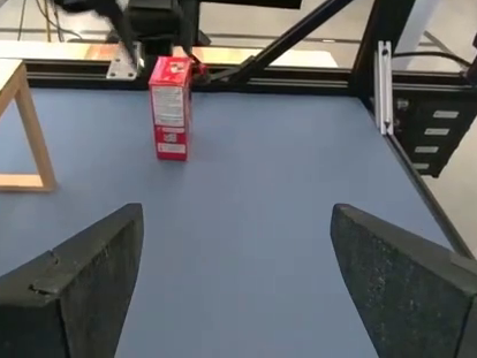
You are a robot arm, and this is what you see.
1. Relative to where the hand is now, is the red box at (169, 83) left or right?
left
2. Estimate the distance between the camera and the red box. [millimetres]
433
